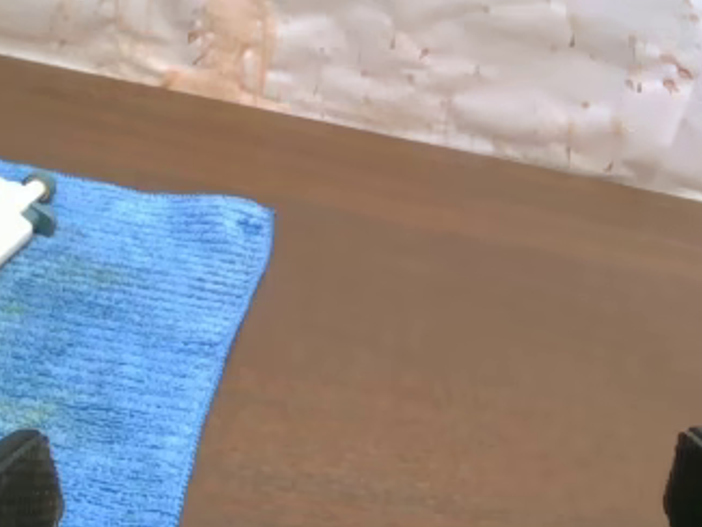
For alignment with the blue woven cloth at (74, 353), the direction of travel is left.
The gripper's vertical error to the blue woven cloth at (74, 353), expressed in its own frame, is 0.129 m down.
